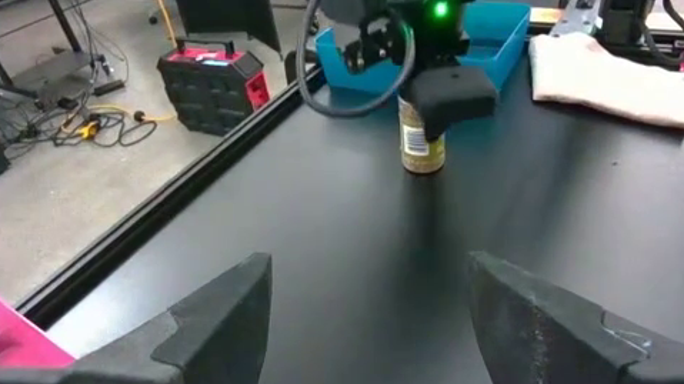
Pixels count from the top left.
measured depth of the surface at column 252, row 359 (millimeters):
86
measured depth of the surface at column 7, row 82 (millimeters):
2833
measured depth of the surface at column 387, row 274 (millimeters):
394
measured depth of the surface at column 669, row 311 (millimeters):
334
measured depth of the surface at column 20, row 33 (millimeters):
3691
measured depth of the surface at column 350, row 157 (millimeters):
533
